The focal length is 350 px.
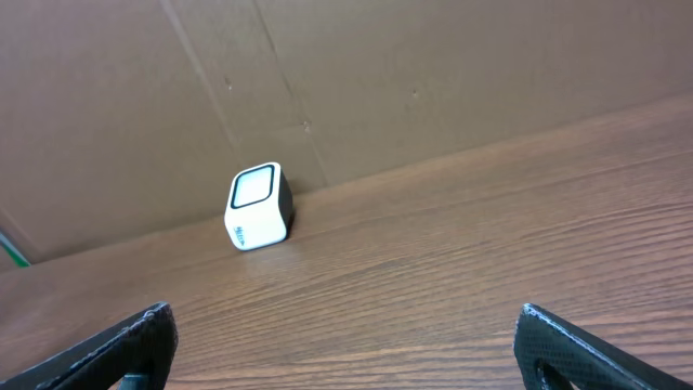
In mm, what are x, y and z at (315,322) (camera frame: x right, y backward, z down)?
(-28, -360, 132)

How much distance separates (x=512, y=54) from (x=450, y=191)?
22.9 centimetres

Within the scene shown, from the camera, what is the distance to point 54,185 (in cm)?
76.9

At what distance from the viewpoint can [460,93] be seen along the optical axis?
1.826ft

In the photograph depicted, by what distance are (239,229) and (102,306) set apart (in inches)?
10.04

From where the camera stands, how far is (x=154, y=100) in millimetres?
635

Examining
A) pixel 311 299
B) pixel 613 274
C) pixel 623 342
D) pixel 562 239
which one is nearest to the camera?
pixel 623 342

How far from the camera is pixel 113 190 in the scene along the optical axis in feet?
2.458

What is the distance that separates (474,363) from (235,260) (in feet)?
1.225

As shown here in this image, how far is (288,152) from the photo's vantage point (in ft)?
2.120

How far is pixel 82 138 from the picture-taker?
2.288 feet

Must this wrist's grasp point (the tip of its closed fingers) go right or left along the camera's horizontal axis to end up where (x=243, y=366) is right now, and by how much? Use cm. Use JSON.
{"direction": "left", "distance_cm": 9.7}

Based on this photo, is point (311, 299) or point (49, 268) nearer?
point (311, 299)

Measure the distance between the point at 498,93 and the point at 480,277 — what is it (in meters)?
0.338

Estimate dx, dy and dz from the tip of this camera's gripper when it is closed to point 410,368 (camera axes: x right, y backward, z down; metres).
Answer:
(0.054, -0.183, 0.105)

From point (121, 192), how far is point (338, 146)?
0.488m

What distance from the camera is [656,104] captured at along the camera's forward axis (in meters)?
0.511

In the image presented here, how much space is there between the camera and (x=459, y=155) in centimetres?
58.6

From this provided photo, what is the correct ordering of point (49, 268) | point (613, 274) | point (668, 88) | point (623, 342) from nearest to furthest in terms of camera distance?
point (623, 342), point (613, 274), point (668, 88), point (49, 268)

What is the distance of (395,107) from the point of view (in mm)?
581

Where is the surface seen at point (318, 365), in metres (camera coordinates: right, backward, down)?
(-0.022, -0.311, 0.153)

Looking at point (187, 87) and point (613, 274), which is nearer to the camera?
point (613, 274)

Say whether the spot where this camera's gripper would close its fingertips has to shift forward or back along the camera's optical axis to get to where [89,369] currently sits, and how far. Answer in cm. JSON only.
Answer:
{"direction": "back", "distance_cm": 3.0}

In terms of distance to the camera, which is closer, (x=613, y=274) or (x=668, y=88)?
(x=613, y=274)

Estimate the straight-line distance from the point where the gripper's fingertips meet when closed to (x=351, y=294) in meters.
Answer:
0.294

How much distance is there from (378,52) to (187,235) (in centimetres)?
48.7

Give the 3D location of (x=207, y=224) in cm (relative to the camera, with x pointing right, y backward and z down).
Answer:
(-27.1, -69.8, 6.2)
